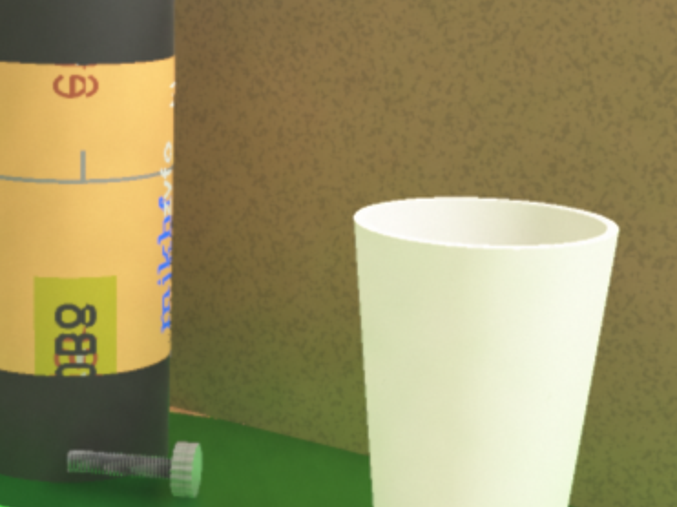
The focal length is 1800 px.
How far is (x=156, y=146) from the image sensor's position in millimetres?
637

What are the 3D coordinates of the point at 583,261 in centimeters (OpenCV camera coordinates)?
(7.0, 0.2, 52.2)

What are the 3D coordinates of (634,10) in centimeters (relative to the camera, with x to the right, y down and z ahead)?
(9.6, -7.9, 59.8)

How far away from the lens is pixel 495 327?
0.518 metres

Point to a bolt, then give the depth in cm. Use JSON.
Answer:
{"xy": [146, 467], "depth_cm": 63.0}

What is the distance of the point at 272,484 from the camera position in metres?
0.649

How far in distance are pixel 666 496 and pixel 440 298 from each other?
0.147 m

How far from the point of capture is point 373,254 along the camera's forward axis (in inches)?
20.93

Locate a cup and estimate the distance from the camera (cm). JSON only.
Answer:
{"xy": [477, 387], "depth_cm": 52.3}

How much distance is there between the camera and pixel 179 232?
28.36 inches

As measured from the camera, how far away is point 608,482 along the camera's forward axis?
24.77 inches

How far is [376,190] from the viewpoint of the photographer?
0.664 meters

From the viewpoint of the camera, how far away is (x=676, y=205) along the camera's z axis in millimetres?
600
